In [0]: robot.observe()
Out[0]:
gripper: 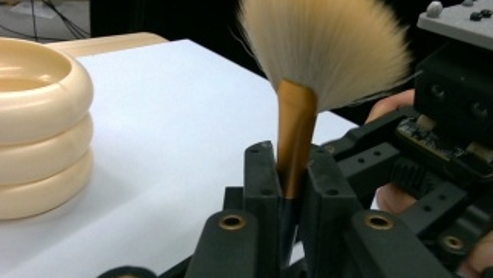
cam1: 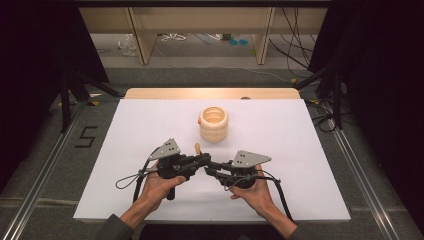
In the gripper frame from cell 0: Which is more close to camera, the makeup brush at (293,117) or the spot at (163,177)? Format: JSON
{"result": "makeup brush at (293,117)"}
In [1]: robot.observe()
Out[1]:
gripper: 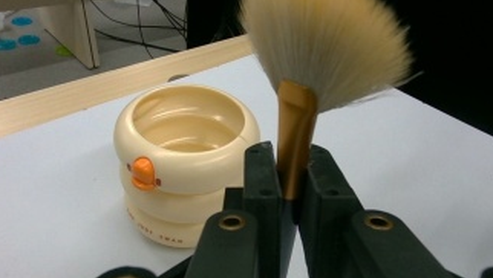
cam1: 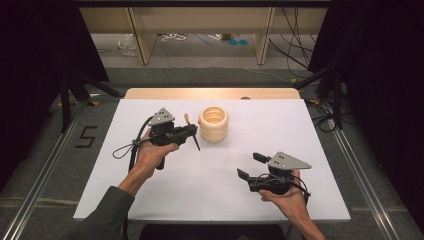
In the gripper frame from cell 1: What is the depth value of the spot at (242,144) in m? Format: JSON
{"result_m": 0.220}
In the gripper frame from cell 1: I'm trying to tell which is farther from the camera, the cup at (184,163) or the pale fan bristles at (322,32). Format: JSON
{"result": "cup"}
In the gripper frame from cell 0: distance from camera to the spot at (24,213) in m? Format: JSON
{"result_m": 0.224}
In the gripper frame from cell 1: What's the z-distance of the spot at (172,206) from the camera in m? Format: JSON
{"result_m": 0.221}
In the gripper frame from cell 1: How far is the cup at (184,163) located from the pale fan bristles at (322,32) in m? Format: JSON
{"result_m": 0.141}
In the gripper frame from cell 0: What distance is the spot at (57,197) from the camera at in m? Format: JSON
{"result_m": 0.237}
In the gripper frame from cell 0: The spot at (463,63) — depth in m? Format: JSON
{"result_m": 0.145}
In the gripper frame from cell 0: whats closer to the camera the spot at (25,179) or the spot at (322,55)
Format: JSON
{"result": "spot at (322,55)"}
